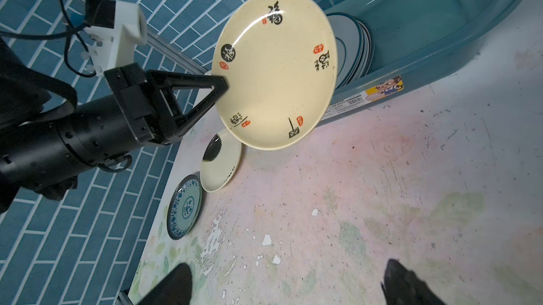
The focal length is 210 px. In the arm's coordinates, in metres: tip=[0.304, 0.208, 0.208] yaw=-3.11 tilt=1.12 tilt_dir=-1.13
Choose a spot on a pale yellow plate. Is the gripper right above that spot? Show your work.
Pale yellow plate: pixel (275, 56)
Going straight down, the gripper lands at: (399, 273)
Offset right in the image ≈ -0.040 m
Offset up in the image ≈ 0.196 m
Image right, in the arm's axes = (cos(yaw), sin(yaw)) = (cos(-3.11), sin(-3.11)) = (-1.000, -0.032)
Image up, in the arm's axes = (-sin(yaw), cos(yaw)) = (0.032, -1.000)
Move = offset right × image right + offset up × image up = -0.040 × (-1.000, -0.032) + 0.196 × (0.032, -1.000) = (0.046, -0.195) m
Target = tip + move = (0.304, 0.208) + (0.046, -0.195) = (0.350, 0.013) m
Distance to move = √(0.046² + (-0.195)²) = 0.200 m
Lined up (within 0.02 m)? 0.200 ≥ 0.02, so no
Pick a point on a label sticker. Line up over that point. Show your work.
Label sticker: pixel (378, 94)
Going straight down, the gripper lands at: (399, 273)
Offset right in the image ≈ 0.031 m (as if seen from straight overhead; perspective puts the point's pixel left of the landing spot)
Offset up in the image ≈ 0.191 m
Image right, in the arm's axes = (cos(yaw), sin(yaw)) = (cos(-3.11), sin(-3.11)) = (-1.000, -0.032)
Image up, in the arm's axes = (-sin(yaw), cos(yaw)) = (0.032, -1.000)
Move = offset right × image right + offset up × image up = 0.031 × (-1.000, -0.032) + 0.191 × (0.032, -1.000) = (-0.025, -0.192) m
Target = tip + move = (0.304, 0.208) + (-0.025, -0.192) = (0.279, 0.016) m
Distance to move = √((-0.025)² + (-0.192)²) = 0.194 m
Lined up before moving (within 0.02 m)? 0.194 ≥ 0.02, so no
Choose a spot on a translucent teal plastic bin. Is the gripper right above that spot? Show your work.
Translucent teal plastic bin: pixel (429, 0)
Going straight down, the gripper lands at: (399, 273)
Offset right in the image ≈ 0.124 m
Offset up in the image ≈ 0.333 m
Image right, in the arm's axes = (cos(yaw), sin(yaw)) = (cos(-3.11), sin(-3.11)) = (-1.000, -0.032)
Image up, in the arm's axes = (-sin(yaw), cos(yaw)) = (0.032, -1.000)
Move = offset right × image right + offset up × image up = 0.124 × (-1.000, -0.032) + 0.333 × (0.032, -1.000) = (-0.113, -0.337) m
Target = tip + move = (0.304, 0.208) + (-0.113, -0.337) = (0.191, -0.129) m
Distance to move = √((-0.113)² + (-0.337)²) = 0.355 m
Lined up (within 0.02 m)? 0.355 ≥ 0.02, so no
